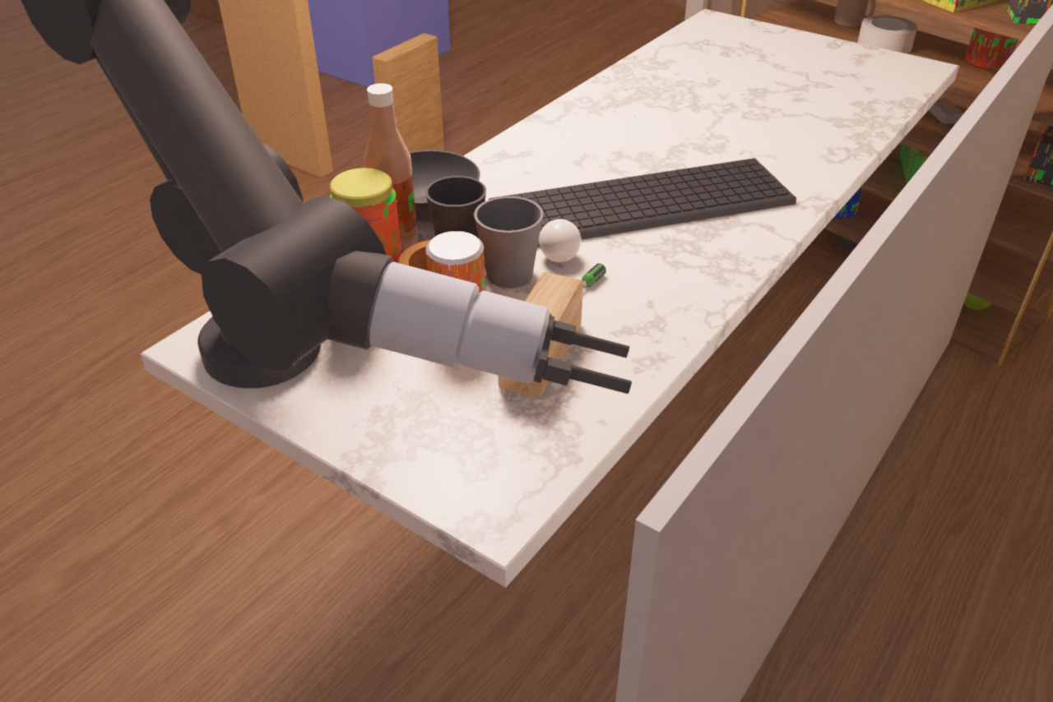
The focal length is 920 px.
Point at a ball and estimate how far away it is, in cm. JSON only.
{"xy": [559, 241], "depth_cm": 120.7}
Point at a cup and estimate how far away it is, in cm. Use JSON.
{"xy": [509, 247], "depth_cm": 114.8}
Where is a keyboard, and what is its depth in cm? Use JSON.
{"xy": [662, 198], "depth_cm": 134.4}
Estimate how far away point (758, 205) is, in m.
1.341
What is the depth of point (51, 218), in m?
2.520
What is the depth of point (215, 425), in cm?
188.9
